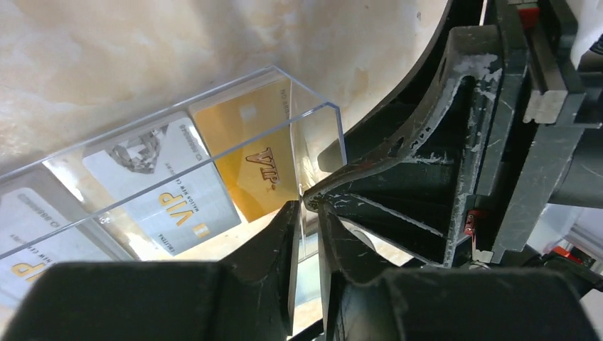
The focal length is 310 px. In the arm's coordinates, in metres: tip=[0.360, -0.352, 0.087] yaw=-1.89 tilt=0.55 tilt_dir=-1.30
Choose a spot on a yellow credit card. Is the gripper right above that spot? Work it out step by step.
Yellow credit card: pixel (256, 170)
Going straight down, the gripper lands at: (270, 164)
Gap right in the picture ~ -0.009 m
Gap up in the picture ~ -0.003 m
Picture right, in the arm's axes = (cos(yaw), sin(yaw)) = (cos(-1.89), sin(-1.89)) = (-0.314, -0.949)
Picture up, in the arm's axes = (-sin(yaw), cos(yaw)) = (0.949, -0.314)
Move = gap right * picture right + gap up * picture up = -0.009 * (-0.314, -0.949) + (-0.003) * (0.949, -0.314) = (0.000, 0.009) m
Goal = tip + move = (0.360, -0.352) + (0.000, 0.009) = (0.360, -0.343) m
Distance to move = sqrt(0.000**2 + 0.009**2) = 0.009 m
Lined up (within 0.02 m)? 0.009 < 0.02, so yes
